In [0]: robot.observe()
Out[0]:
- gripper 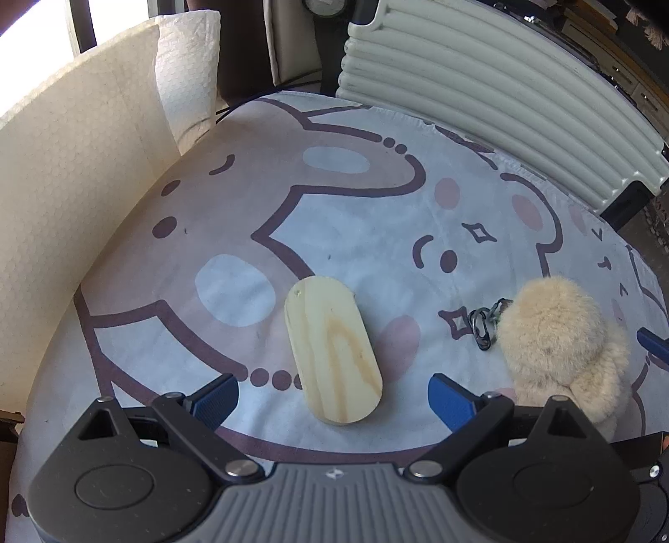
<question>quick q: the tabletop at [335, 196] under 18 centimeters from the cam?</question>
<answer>Nope</answer>
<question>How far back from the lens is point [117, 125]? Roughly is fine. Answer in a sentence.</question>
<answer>From the lens, point [117, 125] is about 19 centimeters away.</answer>
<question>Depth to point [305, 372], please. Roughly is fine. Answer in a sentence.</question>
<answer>The distance between the lens and point [305, 372] is 17 centimeters.</answer>
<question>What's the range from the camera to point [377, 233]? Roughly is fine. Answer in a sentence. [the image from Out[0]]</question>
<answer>Point [377, 233] has a depth from the camera of 25 centimeters.</answer>
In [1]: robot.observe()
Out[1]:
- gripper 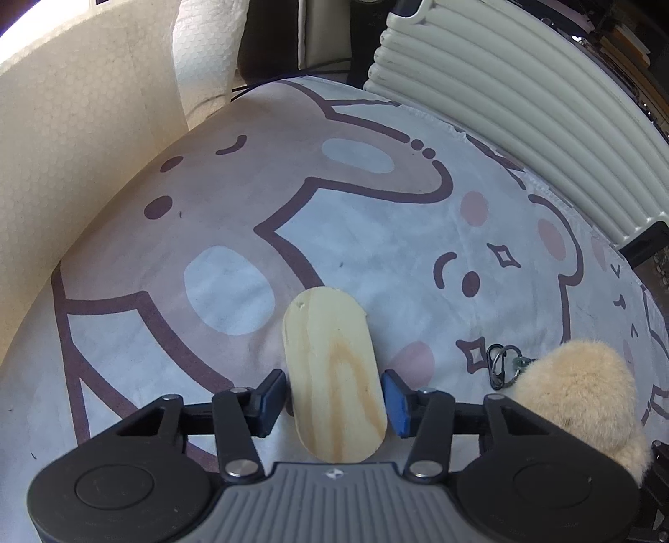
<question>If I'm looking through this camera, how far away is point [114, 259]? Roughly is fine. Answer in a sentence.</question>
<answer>The distance from the camera to point [114, 259] is 18 centimeters.</answer>
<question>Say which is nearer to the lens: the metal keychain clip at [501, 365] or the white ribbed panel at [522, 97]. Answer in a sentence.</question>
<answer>The nearer to the camera, of the metal keychain clip at [501, 365] and the white ribbed panel at [522, 97], is the metal keychain clip.</answer>
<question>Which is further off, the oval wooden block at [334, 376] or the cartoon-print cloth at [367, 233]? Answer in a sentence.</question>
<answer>Of the two, the oval wooden block at [334, 376] and the cartoon-print cloth at [367, 233], the farther is the cartoon-print cloth.</answer>
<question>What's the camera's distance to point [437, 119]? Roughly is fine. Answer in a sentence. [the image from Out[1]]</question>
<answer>The scene depth at point [437, 119] is 30 centimeters.</answer>
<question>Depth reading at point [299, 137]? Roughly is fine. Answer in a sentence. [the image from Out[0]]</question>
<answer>The camera is separated from point [299, 137] by 29 centimeters.</answer>
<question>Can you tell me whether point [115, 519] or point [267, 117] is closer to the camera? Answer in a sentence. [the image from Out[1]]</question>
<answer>Checking point [115, 519] against point [267, 117], the one with less depth is point [115, 519].</answer>
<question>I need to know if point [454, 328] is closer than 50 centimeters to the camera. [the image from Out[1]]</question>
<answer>Yep</answer>
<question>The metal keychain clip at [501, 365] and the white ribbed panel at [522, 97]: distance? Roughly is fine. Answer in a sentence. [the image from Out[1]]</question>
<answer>From the metal keychain clip at [501, 365] to the white ribbed panel at [522, 97] it is 28 centimeters.</answer>
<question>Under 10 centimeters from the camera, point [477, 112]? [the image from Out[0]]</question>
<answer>Nope</answer>
